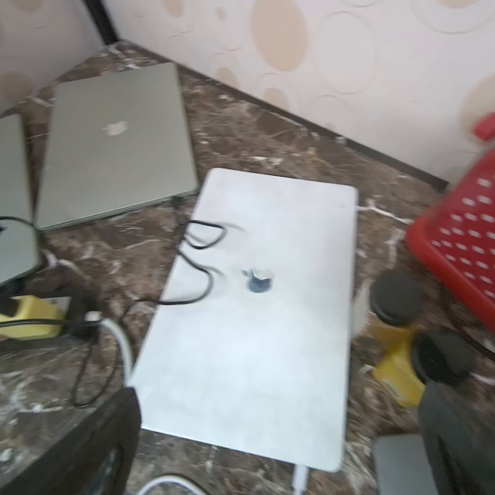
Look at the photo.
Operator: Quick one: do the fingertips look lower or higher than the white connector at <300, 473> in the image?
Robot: In the image, the fingertips appear higher than the white connector at <300, 473>.
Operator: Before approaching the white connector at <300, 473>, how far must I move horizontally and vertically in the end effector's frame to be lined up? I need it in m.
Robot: Shift 0.016 m right and 0.207 m down.
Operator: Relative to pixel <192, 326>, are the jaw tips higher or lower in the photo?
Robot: The jaw tips are lower in the photo.
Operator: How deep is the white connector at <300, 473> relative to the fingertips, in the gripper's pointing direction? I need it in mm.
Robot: I'd say 83 mm.
